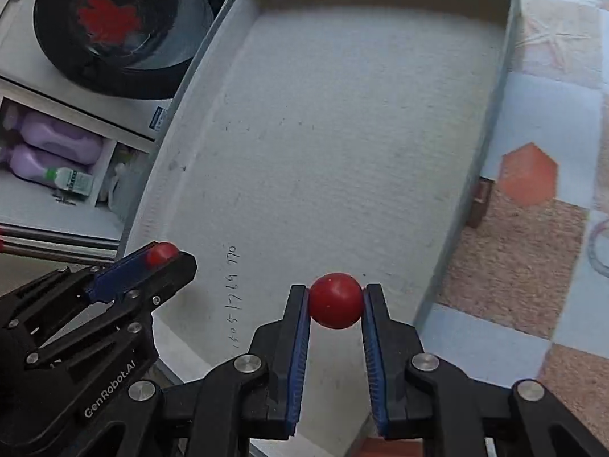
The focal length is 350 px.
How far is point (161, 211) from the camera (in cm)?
25.0
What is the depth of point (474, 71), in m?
0.168
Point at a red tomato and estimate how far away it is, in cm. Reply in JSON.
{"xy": [337, 299], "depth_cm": 11.0}
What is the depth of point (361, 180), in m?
0.184
